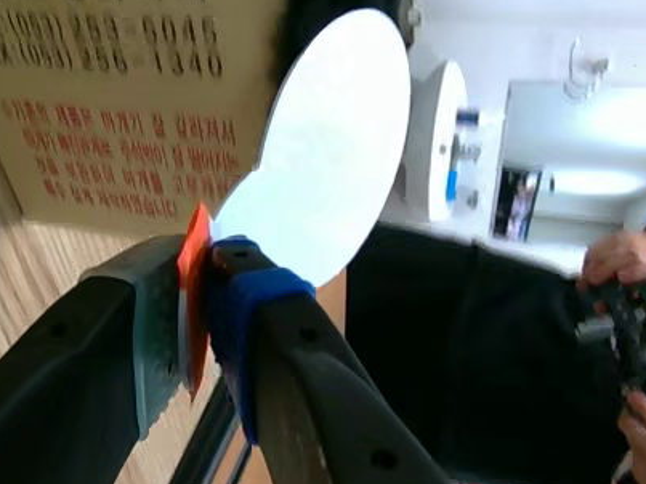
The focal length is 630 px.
- the spot at x=66, y=257 depth (centimeters): 23.2
- the spot at x=342, y=356 observed depth (centimeters): 8.9
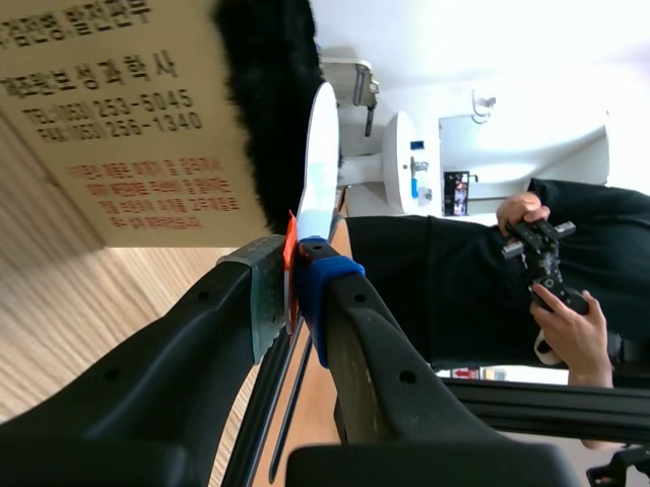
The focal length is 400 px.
- the fur located at x=269, y=101 depth (centimeters): 13.1
- the person located at x=548, y=275 observed depth (centimeters): 67.0
